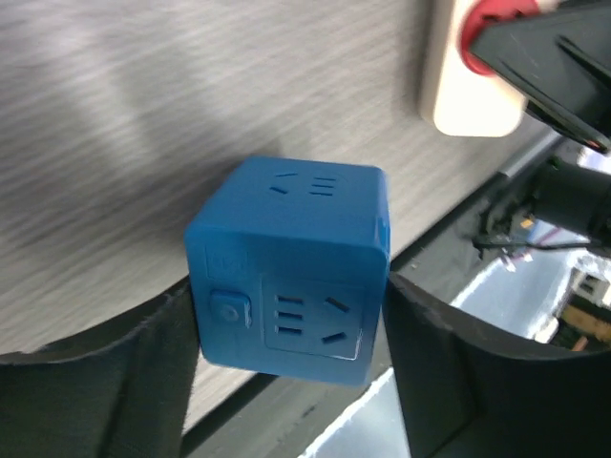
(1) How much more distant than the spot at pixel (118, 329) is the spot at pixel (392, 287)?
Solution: The spot at pixel (392, 287) sits 1.7 in further back.
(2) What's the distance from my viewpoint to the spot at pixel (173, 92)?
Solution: Close to 5.0 in.
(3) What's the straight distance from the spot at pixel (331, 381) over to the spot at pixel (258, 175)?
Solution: Estimated: 3.1 in.
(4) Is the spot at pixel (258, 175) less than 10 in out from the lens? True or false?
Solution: true
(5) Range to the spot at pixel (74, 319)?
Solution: Somewhere near 5.4 in.
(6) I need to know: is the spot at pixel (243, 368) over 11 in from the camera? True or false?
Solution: false
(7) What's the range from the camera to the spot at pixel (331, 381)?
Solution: Close to 5.0 in.
